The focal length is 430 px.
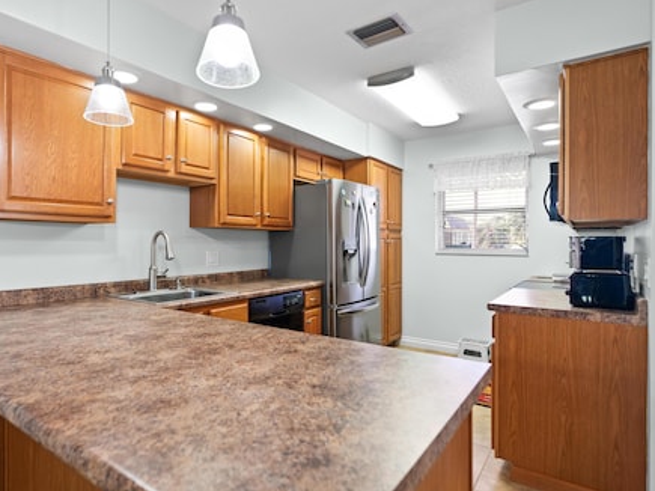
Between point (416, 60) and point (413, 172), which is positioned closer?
point (416, 60)

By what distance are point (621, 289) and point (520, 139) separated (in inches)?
111

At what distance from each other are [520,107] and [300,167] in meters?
1.75

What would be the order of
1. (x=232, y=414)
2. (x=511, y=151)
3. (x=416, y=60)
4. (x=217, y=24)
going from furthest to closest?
1. (x=511, y=151)
2. (x=416, y=60)
3. (x=217, y=24)
4. (x=232, y=414)

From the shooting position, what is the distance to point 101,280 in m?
2.45

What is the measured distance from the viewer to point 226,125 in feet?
9.85

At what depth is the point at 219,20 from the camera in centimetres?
128

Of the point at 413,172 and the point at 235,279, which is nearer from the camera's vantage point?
the point at 235,279

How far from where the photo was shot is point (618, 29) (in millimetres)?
2062

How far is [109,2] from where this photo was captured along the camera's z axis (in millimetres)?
1940

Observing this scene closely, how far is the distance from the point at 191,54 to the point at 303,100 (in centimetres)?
114

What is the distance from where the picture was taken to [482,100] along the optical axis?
378 cm

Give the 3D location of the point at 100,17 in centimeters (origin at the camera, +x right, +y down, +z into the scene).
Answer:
(-106, -105, 190)

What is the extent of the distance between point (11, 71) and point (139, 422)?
1915 millimetres

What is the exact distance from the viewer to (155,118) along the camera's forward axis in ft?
8.10

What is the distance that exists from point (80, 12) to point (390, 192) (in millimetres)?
3588

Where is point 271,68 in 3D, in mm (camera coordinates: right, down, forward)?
(-405, -1230, 2995)

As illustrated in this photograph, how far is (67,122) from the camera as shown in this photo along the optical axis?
199 centimetres

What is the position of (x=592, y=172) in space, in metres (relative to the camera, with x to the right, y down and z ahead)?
(1.17, -0.32, 2.10)

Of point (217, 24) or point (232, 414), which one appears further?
point (217, 24)

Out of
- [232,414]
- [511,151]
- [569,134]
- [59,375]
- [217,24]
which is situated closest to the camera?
[232,414]

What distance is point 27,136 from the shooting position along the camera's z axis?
1836mm

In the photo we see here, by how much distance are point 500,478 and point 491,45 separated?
8.10ft
